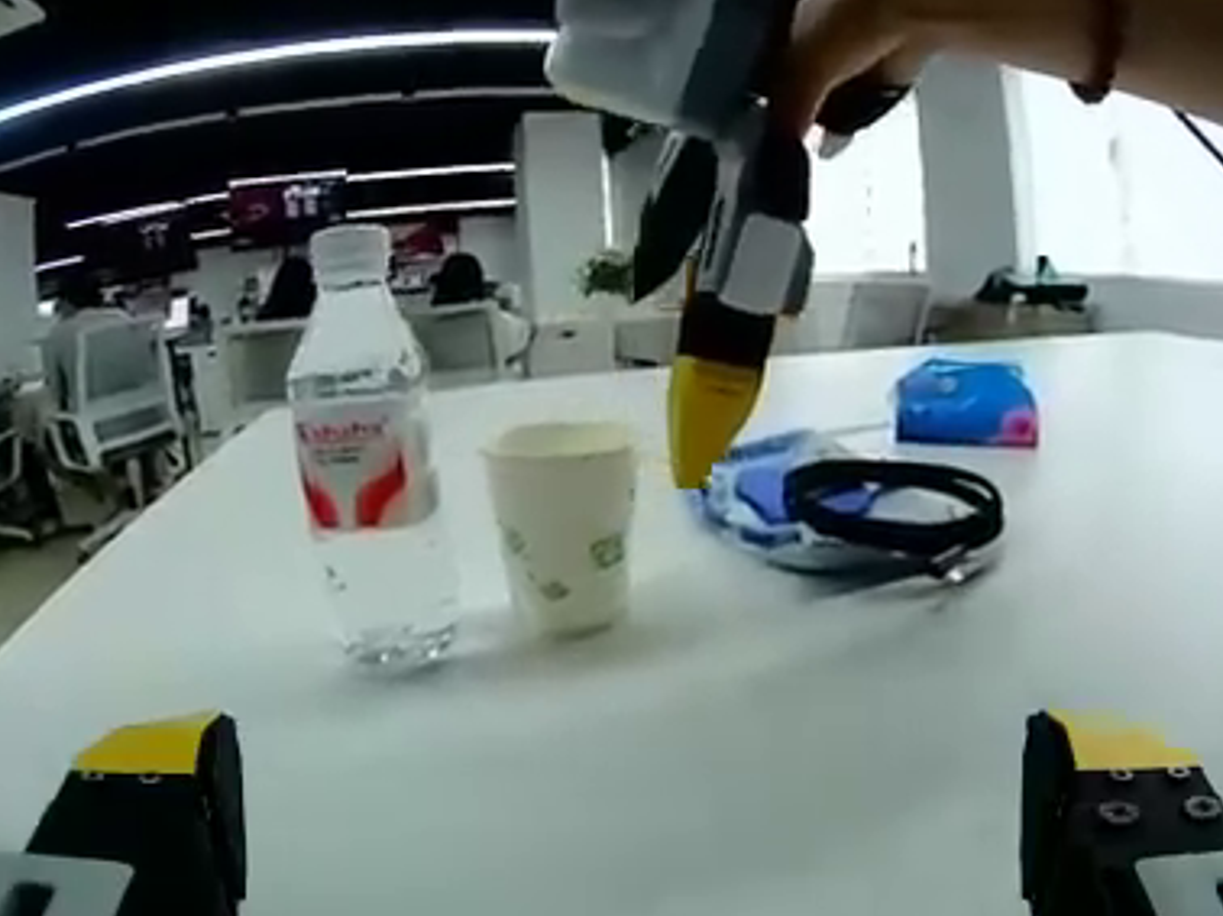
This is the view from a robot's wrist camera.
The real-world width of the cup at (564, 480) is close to 5.4 cm.
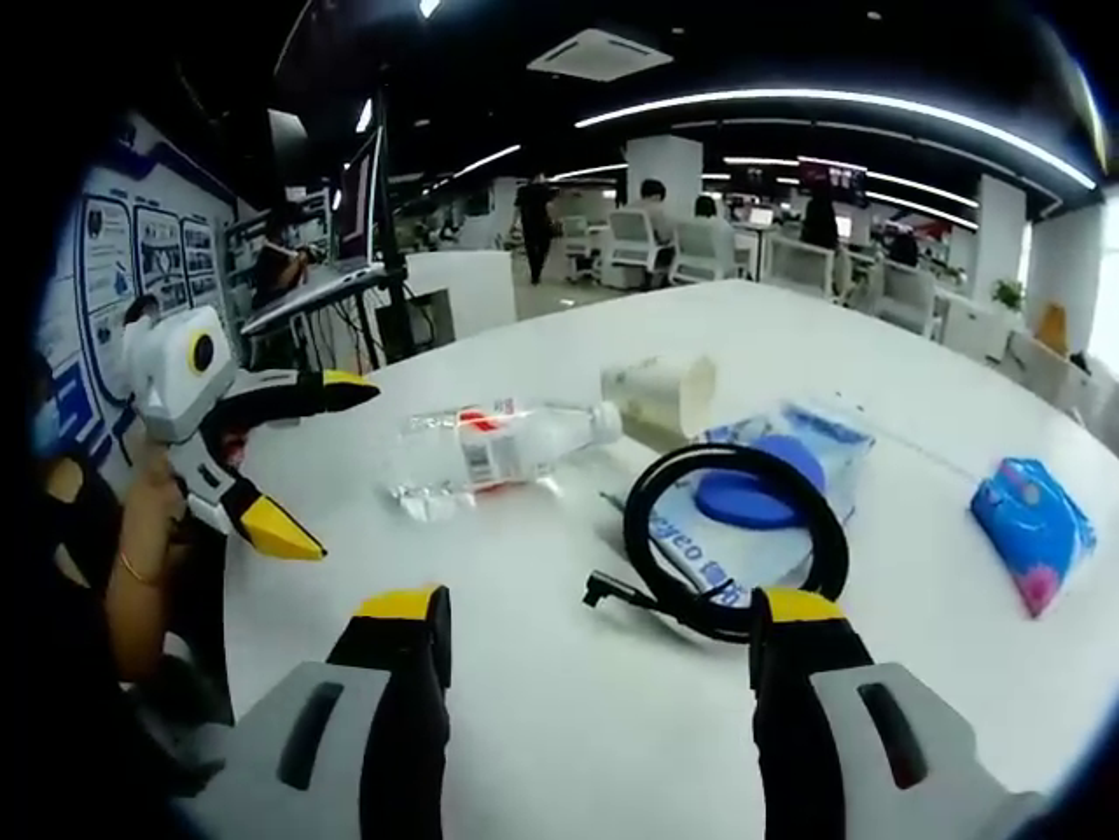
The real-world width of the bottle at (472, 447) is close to 5.6 cm.
